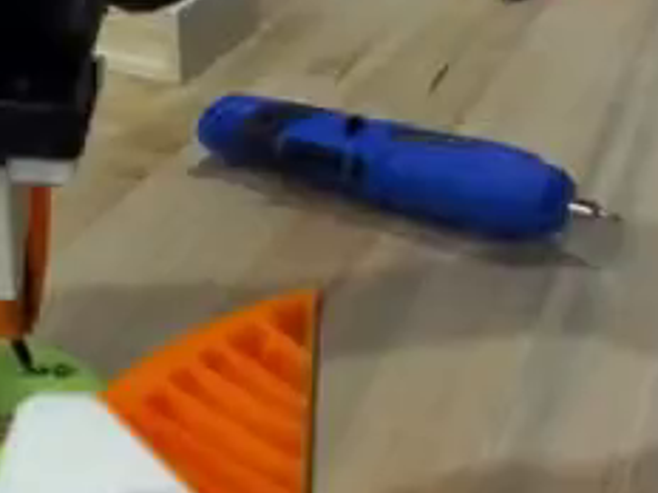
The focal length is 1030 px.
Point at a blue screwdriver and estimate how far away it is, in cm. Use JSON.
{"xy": [469, 185], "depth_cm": 50.6}
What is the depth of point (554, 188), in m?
0.495
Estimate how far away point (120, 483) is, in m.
0.149
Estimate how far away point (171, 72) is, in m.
0.677
